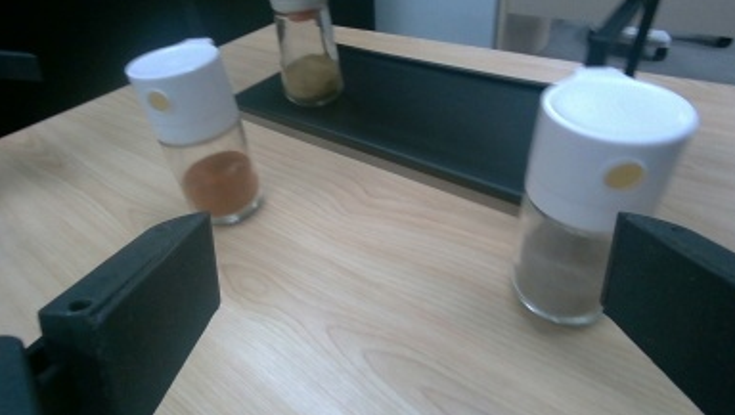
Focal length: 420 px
Q: Next: the point at <667, 142> or the point at <707, 295>, which is closer to the camera?
A: point at <707, 295>
Q: Next: the point at <169, 343> or the point at <596, 37>, which is closer to the camera?
A: point at <169, 343>
Q: Next: the point at <400, 56> or the point at <502, 364>, which is closer to the camera?
A: point at <502, 364>
